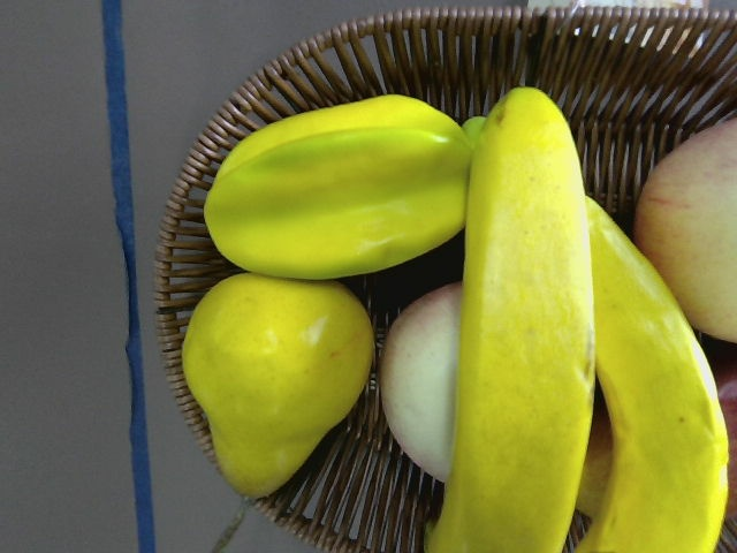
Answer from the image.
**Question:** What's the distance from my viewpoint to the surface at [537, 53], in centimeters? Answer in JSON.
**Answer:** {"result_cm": 20}

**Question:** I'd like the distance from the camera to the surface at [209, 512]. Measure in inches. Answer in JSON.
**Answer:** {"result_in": 11}

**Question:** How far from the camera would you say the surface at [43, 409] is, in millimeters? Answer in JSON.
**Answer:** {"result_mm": 287}

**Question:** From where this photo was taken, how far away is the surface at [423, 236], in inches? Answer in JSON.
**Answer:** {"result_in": 7}

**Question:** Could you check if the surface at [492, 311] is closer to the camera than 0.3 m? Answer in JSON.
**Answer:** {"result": true}

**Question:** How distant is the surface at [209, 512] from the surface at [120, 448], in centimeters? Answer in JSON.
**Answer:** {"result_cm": 6}

